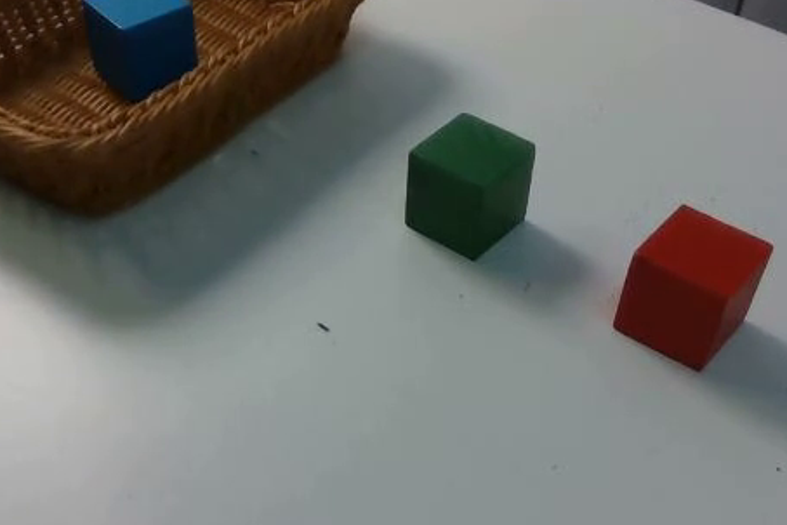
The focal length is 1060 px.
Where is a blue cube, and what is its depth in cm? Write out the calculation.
Position in the image: (139, 21)
Endpoints: (92, 54), (193, 20)
Span in the image = sqrt((193 - 92)^2 + (54 - 20)^2) = 107 px
Actual span: about 6.9 cm
Depth = focal length * actual span / span in the image = 1060 * 6.9 / 107 = 68.4 cm
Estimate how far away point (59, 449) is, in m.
0.507
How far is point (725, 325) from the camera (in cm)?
52.2
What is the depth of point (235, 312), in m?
0.568
